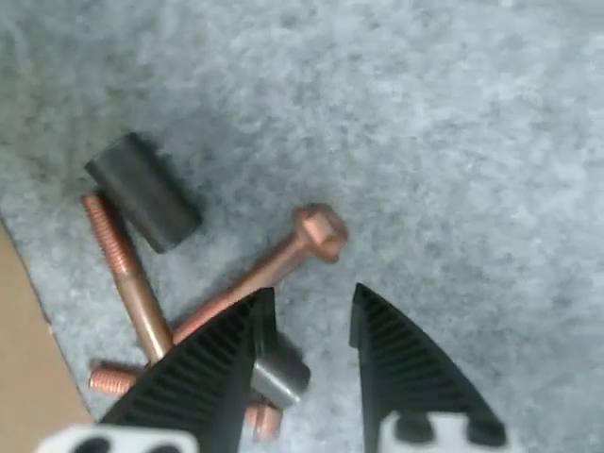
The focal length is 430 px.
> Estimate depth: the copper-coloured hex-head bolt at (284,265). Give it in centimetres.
13.6 centimetres
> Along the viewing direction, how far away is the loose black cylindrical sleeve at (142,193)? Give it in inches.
4.9 inches
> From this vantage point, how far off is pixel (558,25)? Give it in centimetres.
11.9 centimetres
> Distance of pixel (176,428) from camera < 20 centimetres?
Yes
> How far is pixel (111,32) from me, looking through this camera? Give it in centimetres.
12.5 centimetres
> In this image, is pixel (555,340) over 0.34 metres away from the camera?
No
